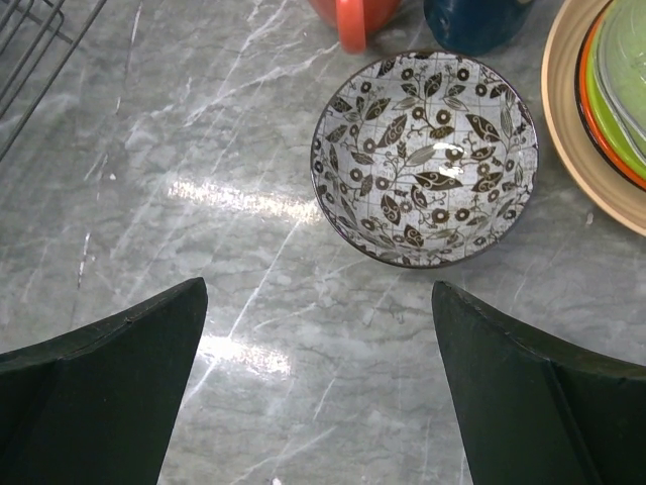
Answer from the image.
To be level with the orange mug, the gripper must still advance 12.5 cm.
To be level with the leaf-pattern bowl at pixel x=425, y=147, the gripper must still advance 12.6 cm.
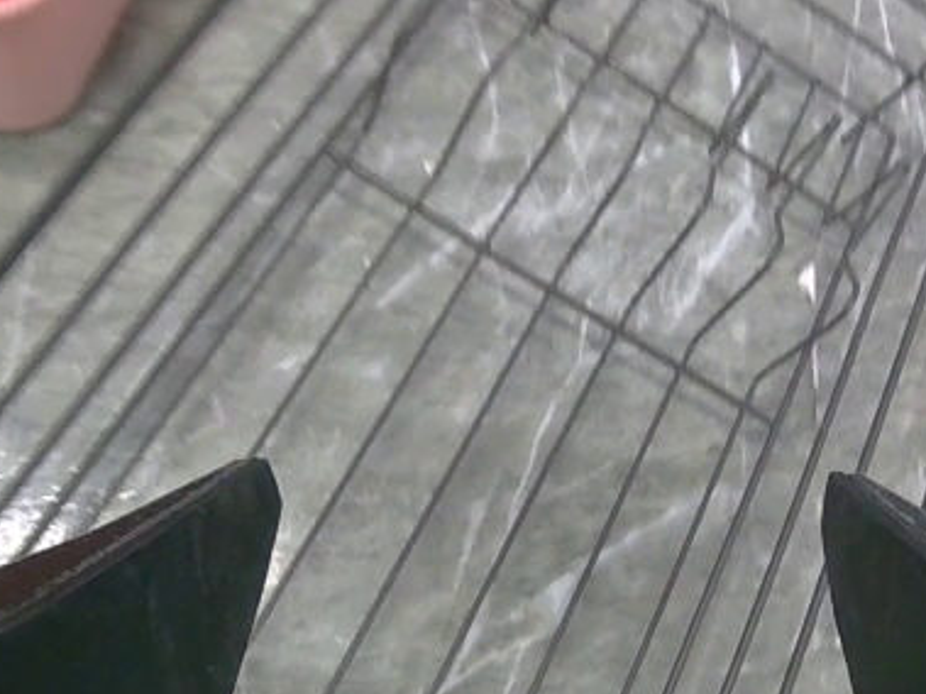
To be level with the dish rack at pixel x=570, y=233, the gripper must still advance 22.5 cm.
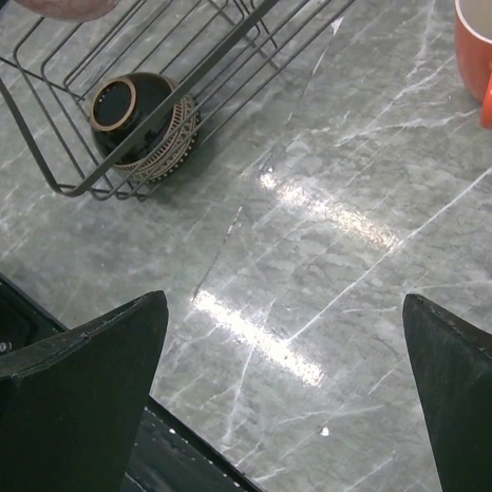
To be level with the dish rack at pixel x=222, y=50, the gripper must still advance 23.6 cm.
